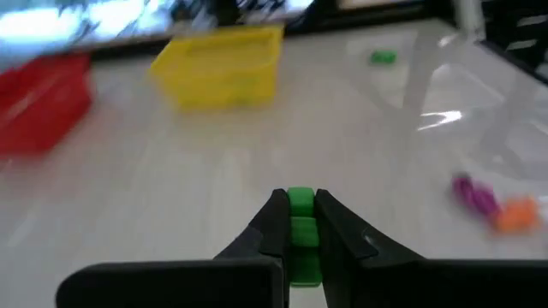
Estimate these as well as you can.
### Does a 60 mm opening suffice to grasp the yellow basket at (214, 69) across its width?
no

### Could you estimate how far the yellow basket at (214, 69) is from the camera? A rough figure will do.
~309 mm

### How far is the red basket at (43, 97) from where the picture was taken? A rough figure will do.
~300 mm

